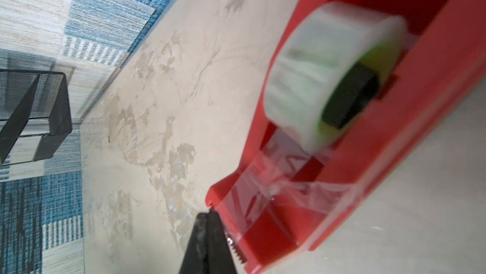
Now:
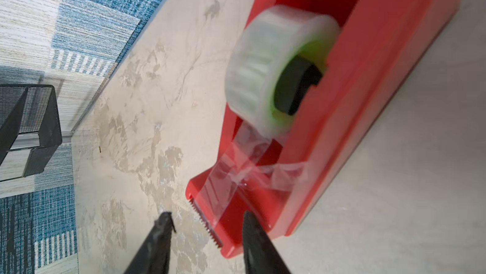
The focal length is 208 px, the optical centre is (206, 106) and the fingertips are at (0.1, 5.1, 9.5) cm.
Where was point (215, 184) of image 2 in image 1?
[242, 196]
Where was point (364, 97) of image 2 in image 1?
[431, 115]
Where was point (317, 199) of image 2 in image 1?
[348, 216]
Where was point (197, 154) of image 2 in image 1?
[211, 153]
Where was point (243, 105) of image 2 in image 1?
[287, 115]
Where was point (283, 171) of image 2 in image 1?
[324, 191]
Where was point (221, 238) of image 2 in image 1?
[245, 254]
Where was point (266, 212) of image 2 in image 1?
[295, 229]
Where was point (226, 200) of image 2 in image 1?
[254, 215]
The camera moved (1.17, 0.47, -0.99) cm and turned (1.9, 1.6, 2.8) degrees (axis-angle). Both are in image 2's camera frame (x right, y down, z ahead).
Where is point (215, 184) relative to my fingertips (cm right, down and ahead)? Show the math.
In image 1: (242, 196)
Lens distortion: small
Corrected for the turn = (242, 196) rotated by (-1.9, -1.6, -2.8) degrees = (241, 202)
Parallax in x = 241 - 215 = 26 px
Pixels from centre = 241 - 206 = 35 px
Depth = (focal length · move right - pixels from centre · move ahead) / parallax = (208 · 1.17 - 35 · (-0.99)) / 26 = (243.36 - (-34.65)) / 26 = 278.01 / 26 = 10.7 cm
Right of the camera ≈ 0.4 cm
Down from the camera ≈ 3.7 cm
From the fingertips = (right, down, depth) - fingertips = (0.4, 3.7, 10.7) - (0.1, 5.1, 9.5) = (0.3, -1.4, 1.2) cm
Would closing now pinch that exact spot? no
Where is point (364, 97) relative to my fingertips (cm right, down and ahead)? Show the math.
In image 1: (431, 115)
Lens distortion: small
Corrected for the turn = (431, 115) rotated by (-1.9, -1.6, -2.8) degrees = (419, 111)
Parallax in x = 419 - 364 = 55 px
Pixels from centre = 419 - 206 = 213 px
Depth = (focal length · move right - pixels from centre · move ahead) / parallax = (208 · 1.17 - 213 · (-0.99)) / 55 = (243.36 - (-210.87)) / 55 = 454.23 / 55 = 8.3 cm
Right of the camera = (x - centre x) · depth / focal length = (364 - 206) · 8.3 / 208 = 6.3 cm
Down from the camera = (y - centre y) · depth / focal length = (97 - 106) · 8.3 / 208 = -0.4 cm
From the fingertips = (right, down, depth) - fingertips = (6.3, -0.4, 8.3) - (0.1, 5.1, 9.5) = (6.2, -5.5, -1.2) cm
Would closing now pinch that exact spot? no
